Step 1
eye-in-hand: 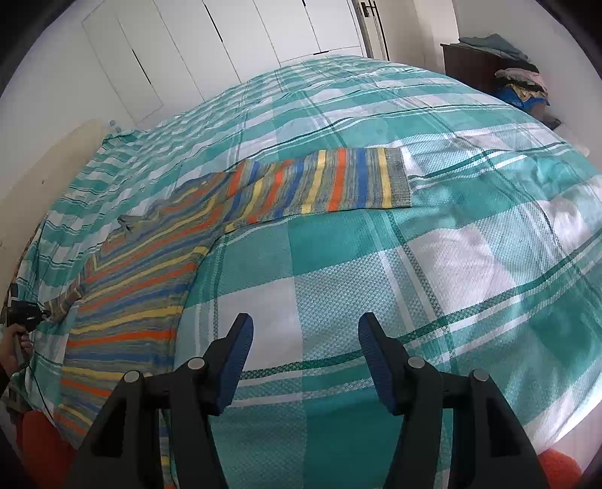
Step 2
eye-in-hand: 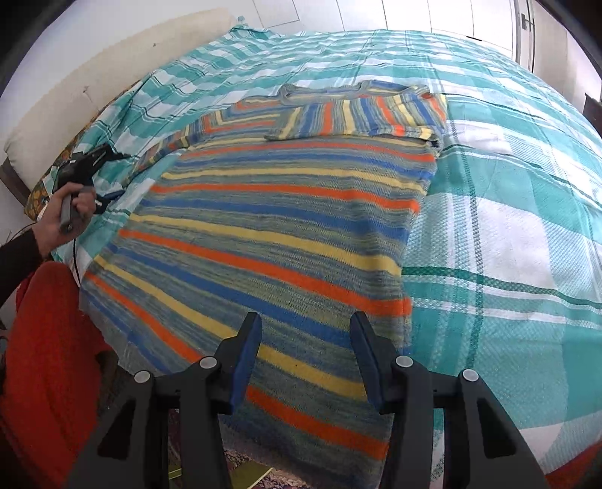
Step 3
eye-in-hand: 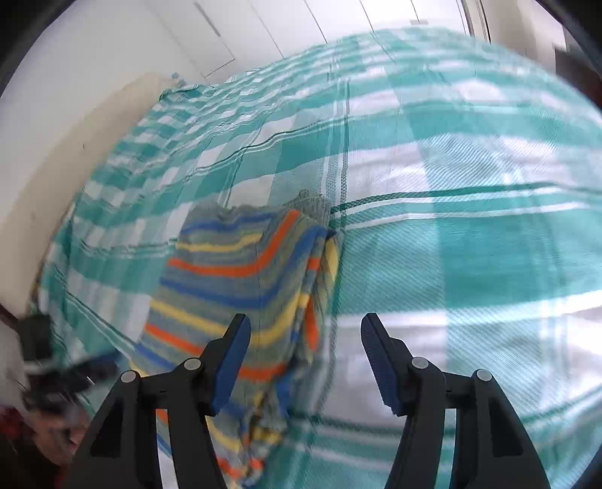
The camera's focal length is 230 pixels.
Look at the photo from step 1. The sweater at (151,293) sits 23.6 centimetres from the camera.
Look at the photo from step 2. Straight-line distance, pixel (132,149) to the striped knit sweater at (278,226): 60.9 centimetres.
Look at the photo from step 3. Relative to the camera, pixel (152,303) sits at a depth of 23.3 centimetres.
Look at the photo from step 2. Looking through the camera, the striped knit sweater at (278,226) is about 17.4 centimetres away.
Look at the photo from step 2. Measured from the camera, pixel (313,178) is 19.6 centimetres away.
